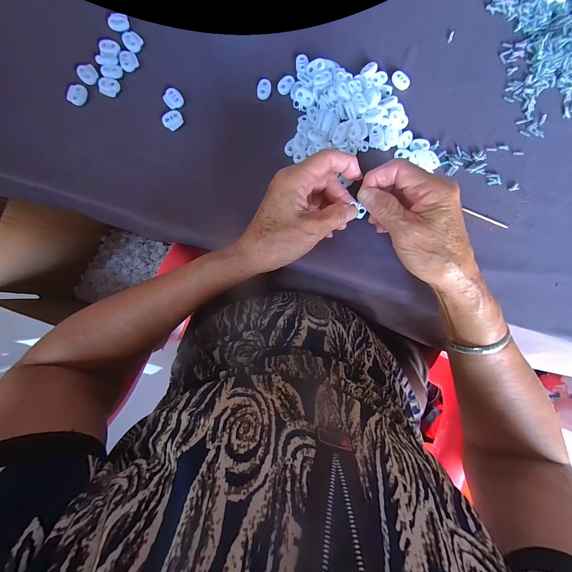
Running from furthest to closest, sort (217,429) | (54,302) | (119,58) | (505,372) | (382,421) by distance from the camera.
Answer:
(54,302)
(119,58)
(505,372)
(382,421)
(217,429)

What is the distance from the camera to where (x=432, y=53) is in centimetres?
30.8

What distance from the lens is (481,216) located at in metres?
0.30

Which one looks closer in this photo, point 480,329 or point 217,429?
point 217,429

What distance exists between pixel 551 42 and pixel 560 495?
1.606ft

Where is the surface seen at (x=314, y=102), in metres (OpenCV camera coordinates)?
(0.033, -0.212, 0.293)

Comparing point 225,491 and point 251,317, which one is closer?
point 225,491

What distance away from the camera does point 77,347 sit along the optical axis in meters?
0.23

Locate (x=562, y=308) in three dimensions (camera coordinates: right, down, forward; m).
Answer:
(0.327, 0.027, 0.300)

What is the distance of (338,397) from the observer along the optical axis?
21.3 centimetres

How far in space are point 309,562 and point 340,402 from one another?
10.2cm

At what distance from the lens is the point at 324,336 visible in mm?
275

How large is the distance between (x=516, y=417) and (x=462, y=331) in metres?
0.10

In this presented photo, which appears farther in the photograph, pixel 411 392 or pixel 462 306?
pixel 411 392

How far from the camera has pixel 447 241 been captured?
0.21m

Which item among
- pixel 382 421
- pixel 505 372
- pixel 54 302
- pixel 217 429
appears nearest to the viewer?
pixel 217 429

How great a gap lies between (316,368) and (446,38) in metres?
0.42

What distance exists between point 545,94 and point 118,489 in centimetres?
56.0

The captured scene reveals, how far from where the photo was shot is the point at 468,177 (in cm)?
29.9

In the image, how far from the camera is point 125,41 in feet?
0.95

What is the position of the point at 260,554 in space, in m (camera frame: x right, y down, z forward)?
(-0.012, 0.125, 0.118)

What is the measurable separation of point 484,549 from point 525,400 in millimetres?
143

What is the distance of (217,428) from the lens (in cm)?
16.4
